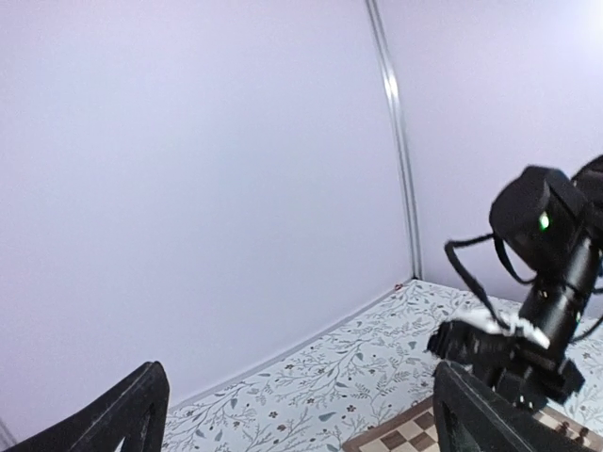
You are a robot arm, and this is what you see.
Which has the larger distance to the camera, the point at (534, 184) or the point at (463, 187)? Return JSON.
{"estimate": "point at (463, 187)"}
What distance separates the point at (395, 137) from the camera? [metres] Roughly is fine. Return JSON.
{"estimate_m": 0.91}
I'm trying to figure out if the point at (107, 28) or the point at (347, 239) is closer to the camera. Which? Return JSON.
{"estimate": "point at (107, 28)"}
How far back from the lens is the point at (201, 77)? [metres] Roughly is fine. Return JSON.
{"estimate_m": 0.58}
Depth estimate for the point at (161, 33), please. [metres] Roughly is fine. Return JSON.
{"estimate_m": 0.52}
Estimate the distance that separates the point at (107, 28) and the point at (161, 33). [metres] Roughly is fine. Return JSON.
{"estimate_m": 0.11}
